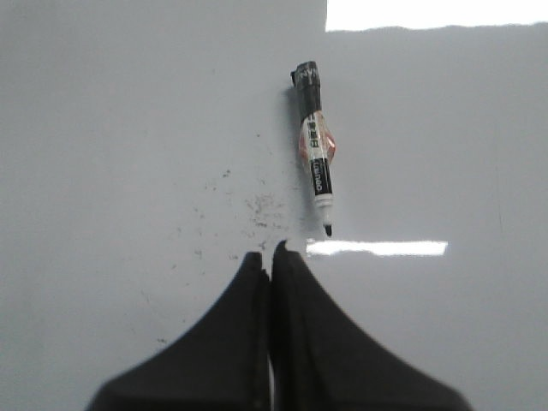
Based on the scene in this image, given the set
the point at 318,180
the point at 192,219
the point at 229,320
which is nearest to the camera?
the point at 229,320

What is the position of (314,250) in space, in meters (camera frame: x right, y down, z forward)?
(0.032, 0.051, 0.333)

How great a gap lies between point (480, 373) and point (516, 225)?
11.7cm

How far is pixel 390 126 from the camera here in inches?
13.95

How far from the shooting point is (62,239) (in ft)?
1.096

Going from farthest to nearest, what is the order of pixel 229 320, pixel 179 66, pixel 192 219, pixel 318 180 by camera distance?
1. pixel 179 66
2. pixel 192 219
3. pixel 318 180
4. pixel 229 320

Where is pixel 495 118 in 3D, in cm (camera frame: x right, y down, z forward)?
(18.5, -5.7, 35.6)

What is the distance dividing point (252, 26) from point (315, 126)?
0.382ft

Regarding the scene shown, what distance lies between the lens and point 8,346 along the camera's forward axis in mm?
319

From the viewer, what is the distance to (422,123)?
1.164 feet

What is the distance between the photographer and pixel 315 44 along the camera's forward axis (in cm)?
36.8

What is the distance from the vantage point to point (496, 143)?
13.83 inches

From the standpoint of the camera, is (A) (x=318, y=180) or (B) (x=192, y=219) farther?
(B) (x=192, y=219)

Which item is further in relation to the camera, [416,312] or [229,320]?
[416,312]

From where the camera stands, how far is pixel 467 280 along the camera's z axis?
1.078 ft

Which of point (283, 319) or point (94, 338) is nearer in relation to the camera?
point (283, 319)

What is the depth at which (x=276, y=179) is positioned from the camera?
34.5 centimetres

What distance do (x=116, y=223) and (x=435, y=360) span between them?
26.7 centimetres

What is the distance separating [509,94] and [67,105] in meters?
0.374

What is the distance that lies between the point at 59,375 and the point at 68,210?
12.4 cm

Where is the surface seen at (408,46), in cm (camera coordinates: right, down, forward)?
(11.6, -12.2, 36.8)

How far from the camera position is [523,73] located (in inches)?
14.31
